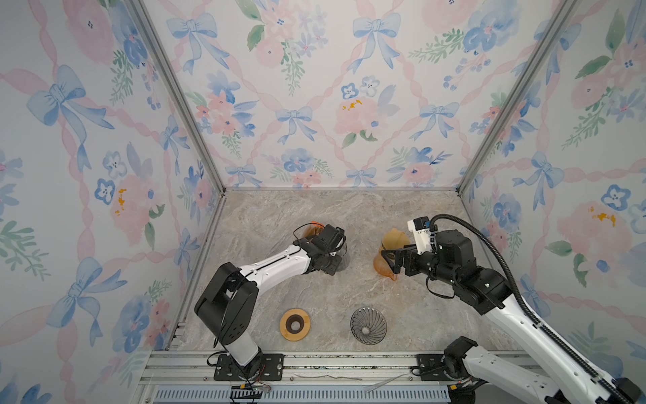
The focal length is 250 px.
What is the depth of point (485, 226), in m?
1.111
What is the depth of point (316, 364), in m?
0.769
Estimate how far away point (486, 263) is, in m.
1.015
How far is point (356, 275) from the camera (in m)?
0.956
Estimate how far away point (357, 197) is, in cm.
122.1
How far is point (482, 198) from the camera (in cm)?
113.2
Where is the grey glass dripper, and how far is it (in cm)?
(368, 325), 81.6 cm
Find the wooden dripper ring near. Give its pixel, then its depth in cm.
(294, 324), 83.8 cm
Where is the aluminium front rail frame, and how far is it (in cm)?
(322, 377), 74.2 cm
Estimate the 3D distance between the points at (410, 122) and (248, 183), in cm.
79.9
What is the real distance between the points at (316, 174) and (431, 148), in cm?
54.0
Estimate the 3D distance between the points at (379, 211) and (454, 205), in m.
0.365
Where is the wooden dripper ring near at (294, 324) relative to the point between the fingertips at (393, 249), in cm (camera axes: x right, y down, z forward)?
-30.0, 26.2, 10.5
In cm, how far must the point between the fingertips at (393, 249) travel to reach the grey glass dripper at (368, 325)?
27.5
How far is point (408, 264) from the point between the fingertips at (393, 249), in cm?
11.1
